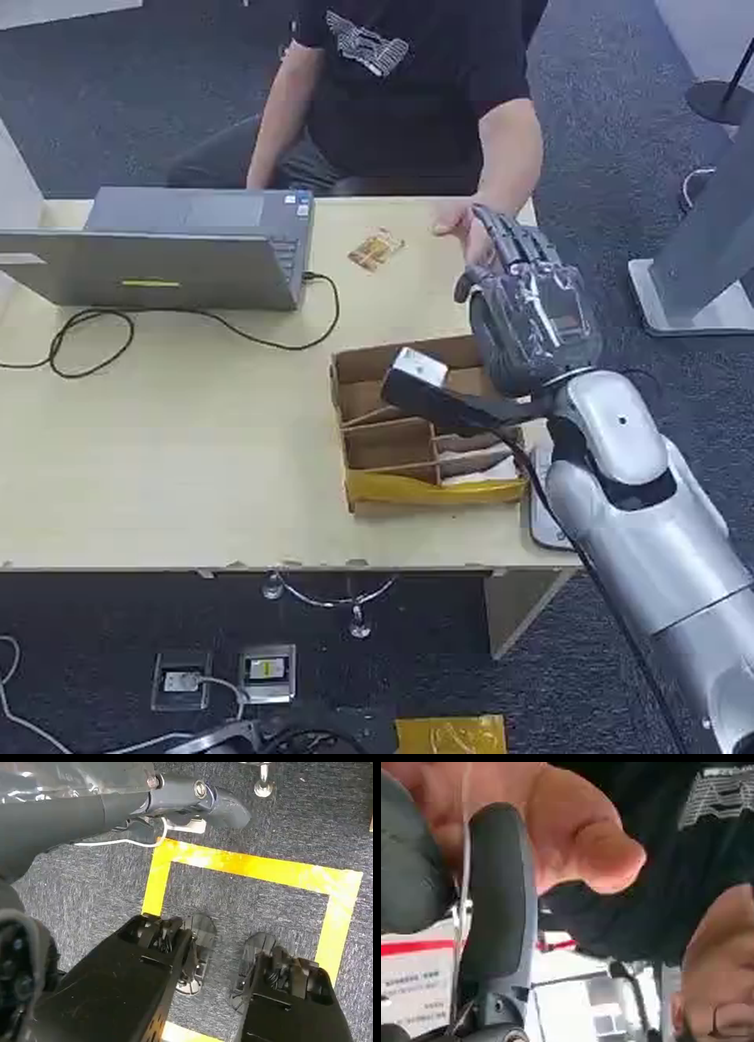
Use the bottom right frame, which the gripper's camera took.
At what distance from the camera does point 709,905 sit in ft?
2.847

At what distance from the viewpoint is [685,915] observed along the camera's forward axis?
86.4 cm

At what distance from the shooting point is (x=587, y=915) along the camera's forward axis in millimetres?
843

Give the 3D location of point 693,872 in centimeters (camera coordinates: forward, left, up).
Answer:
(86.0, -17.1, 4.0)

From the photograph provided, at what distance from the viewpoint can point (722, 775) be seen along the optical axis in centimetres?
87.1

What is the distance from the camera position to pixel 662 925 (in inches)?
33.99

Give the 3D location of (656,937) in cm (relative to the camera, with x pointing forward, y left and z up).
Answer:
(87.2, -12.3, -5.3)

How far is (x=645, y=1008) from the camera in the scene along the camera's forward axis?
207.8 cm

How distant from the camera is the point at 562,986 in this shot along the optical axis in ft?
20.471

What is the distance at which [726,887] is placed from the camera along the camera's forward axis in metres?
0.872

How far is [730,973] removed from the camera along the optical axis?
77.4 cm

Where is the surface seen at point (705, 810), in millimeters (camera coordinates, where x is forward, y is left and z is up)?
(863, -186, 127)
